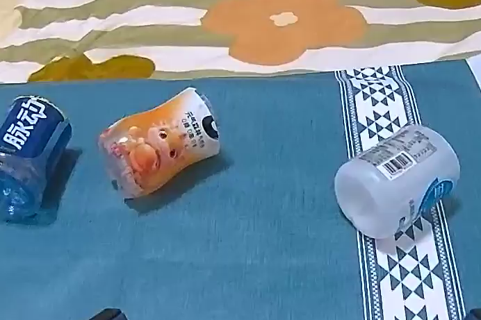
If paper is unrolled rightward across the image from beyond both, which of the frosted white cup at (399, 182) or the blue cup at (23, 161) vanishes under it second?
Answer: The frosted white cup
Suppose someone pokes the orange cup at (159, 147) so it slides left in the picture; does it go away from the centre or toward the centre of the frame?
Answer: Away from the centre
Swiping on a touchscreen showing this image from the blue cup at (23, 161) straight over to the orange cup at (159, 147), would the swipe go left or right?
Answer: Right
